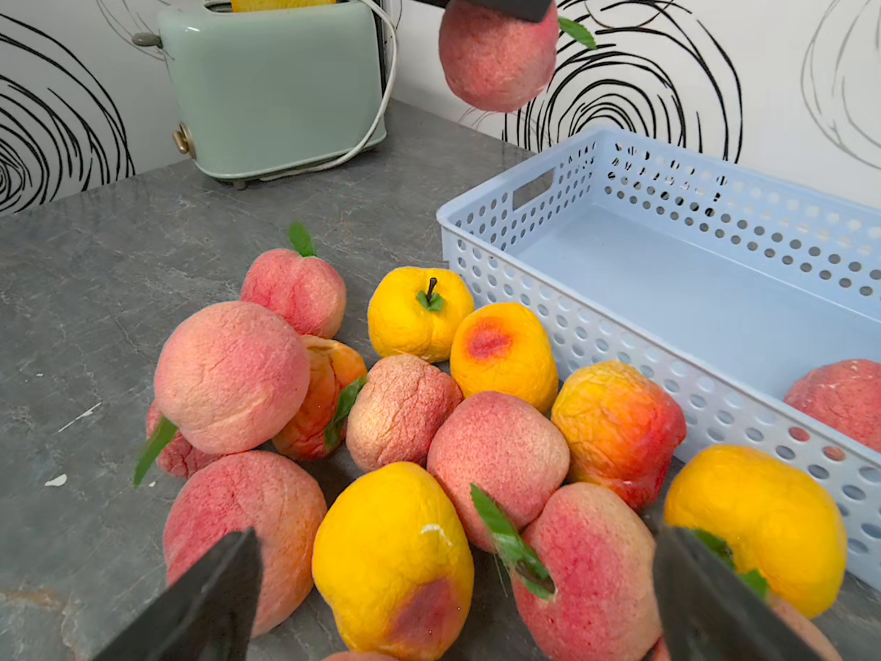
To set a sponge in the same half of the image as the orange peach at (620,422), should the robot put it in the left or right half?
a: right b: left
a
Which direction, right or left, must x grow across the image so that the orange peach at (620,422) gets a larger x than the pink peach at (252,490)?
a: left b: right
b
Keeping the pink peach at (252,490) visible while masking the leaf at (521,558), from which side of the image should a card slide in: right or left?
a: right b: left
a
